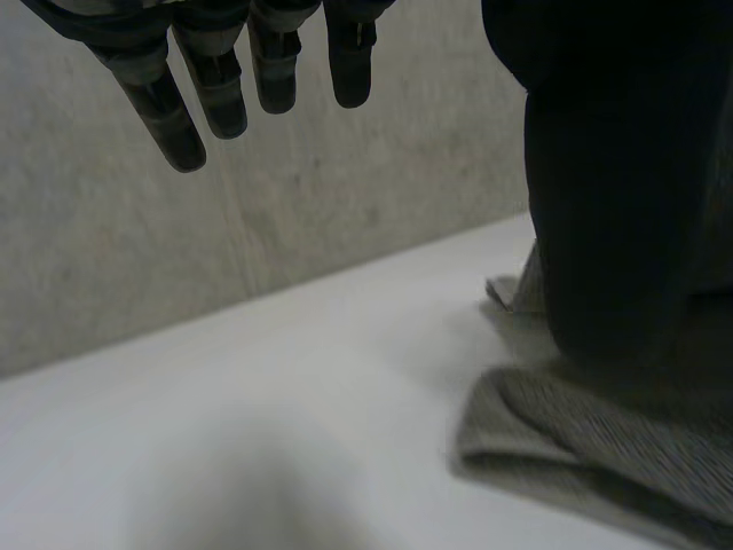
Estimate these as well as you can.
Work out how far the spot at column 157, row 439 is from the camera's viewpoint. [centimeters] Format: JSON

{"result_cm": 36}

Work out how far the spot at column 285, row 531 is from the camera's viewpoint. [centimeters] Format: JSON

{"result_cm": 25}

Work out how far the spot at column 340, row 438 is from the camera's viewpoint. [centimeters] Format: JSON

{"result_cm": 32}

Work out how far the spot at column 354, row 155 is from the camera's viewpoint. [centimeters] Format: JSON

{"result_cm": 68}

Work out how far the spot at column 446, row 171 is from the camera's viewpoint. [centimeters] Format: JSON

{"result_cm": 77}

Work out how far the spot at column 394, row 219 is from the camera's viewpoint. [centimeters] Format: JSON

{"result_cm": 74}

